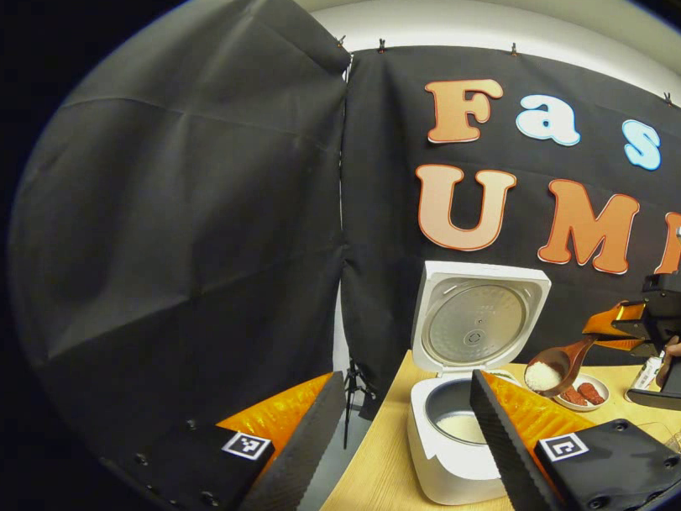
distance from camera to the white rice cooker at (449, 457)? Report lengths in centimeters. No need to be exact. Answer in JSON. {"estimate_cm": 23}
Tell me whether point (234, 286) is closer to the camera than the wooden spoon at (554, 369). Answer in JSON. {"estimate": false}
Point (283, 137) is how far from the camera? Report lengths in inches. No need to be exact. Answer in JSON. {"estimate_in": 27}
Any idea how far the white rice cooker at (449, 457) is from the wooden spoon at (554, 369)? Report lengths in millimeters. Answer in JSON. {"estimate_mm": 201}
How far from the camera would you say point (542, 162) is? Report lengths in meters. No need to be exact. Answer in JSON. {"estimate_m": 0.65}
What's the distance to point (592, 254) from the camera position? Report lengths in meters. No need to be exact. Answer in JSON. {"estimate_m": 0.60}
